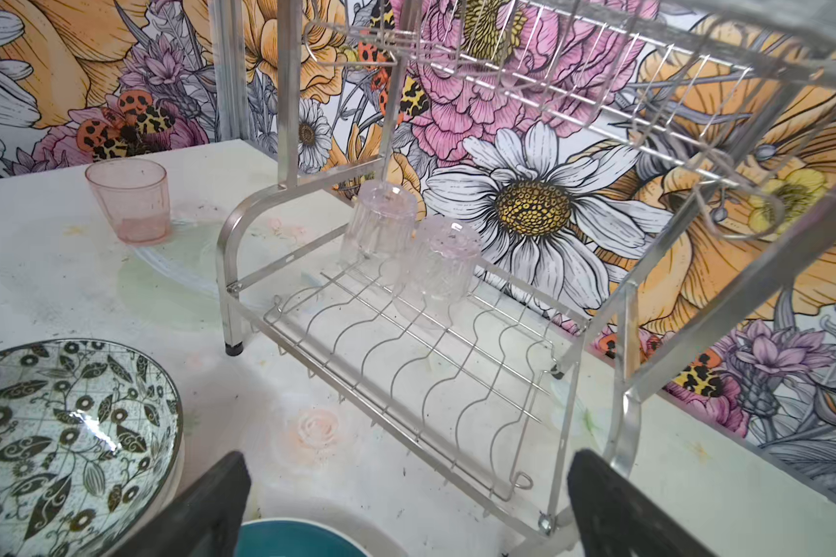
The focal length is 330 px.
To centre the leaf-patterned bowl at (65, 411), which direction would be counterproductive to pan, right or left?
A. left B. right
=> B.
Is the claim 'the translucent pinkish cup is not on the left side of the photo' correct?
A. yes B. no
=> B.
